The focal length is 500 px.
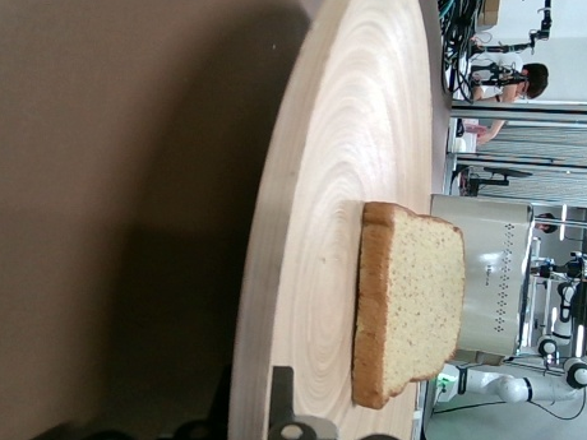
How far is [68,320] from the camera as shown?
0.123m

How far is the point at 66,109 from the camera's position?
11.5 centimetres

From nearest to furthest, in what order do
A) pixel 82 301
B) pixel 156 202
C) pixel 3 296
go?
1. pixel 3 296
2. pixel 82 301
3. pixel 156 202

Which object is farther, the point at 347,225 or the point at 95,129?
the point at 347,225

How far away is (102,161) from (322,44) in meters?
0.068

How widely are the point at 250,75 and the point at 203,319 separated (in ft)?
0.323

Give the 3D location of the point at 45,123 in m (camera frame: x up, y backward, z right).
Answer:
(0.022, -0.110, -0.056)

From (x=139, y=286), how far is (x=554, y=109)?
1.323 meters

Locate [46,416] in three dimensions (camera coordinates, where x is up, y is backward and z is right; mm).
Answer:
(-48, -120, -60)

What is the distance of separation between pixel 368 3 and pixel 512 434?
248.2 cm

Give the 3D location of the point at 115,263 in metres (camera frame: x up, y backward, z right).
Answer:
(-0.012, -0.137, -0.049)

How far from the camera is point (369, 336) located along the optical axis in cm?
27.6

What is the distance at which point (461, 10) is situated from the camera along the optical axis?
1027 millimetres

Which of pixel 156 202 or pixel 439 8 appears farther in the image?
pixel 439 8

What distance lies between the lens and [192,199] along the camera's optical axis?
0.546 ft

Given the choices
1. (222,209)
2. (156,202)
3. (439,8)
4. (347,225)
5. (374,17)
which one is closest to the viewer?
(156,202)

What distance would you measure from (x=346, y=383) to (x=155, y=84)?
18.9 centimetres

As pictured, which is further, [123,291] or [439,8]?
[439,8]

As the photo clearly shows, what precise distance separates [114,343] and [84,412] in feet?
0.062

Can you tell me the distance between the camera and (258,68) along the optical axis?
0.678 ft

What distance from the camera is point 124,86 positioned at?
5.23 inches

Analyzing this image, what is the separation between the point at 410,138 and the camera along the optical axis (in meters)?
0.310

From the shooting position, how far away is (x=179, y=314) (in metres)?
0.166
